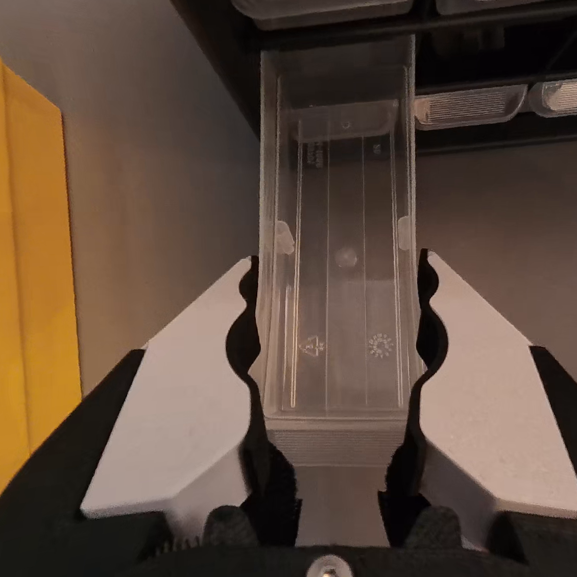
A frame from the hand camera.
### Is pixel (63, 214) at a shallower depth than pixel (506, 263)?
No.

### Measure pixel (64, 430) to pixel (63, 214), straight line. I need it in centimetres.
22.8

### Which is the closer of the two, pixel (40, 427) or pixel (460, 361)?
pixel (460, 361)

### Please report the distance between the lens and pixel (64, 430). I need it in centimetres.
8.0

